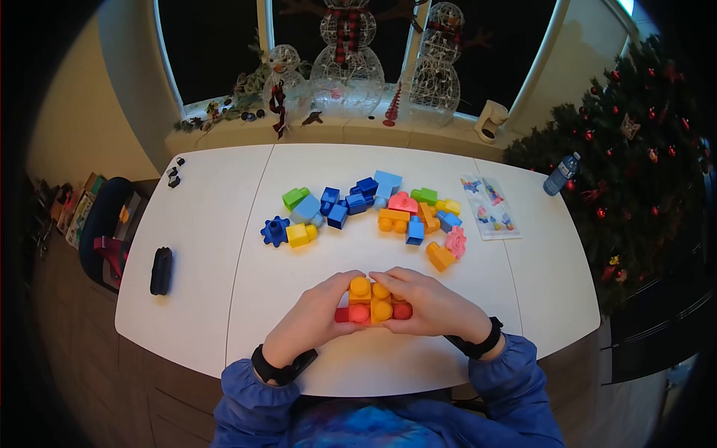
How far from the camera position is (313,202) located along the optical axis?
1.501 feet

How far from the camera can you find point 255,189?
499mm

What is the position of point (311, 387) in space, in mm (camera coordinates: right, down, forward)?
(-95, 261, 302)

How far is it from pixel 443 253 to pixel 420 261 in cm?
4.9

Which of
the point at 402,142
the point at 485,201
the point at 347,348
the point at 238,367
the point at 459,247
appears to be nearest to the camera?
the point at 238,367

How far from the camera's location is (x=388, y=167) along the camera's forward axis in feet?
1.807

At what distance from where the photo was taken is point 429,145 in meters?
1.314

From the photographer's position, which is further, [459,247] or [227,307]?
[459,247]

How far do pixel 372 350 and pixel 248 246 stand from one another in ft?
1.020

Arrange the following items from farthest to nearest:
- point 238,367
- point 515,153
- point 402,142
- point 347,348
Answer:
point 402,142 > point 515,153 > point 347,348 > point 238,367

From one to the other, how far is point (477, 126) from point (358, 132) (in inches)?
31.51

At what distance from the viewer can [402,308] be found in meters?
0.321

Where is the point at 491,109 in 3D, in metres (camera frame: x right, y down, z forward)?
(0.756, -0.743, 1.144)

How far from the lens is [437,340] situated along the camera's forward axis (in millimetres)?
376

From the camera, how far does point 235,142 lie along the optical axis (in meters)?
1.071

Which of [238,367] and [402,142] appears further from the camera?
[402,142]

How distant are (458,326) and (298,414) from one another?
1.168 feet

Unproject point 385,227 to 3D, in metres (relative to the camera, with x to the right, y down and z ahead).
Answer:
(0.033, -0.002, 0.463)

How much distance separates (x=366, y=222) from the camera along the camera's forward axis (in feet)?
1.586

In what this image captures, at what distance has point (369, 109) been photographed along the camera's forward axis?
1226 mm

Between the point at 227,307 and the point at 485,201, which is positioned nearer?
the point at 227,307

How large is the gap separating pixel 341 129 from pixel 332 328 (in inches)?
46.45

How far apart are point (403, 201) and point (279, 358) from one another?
1.198ft
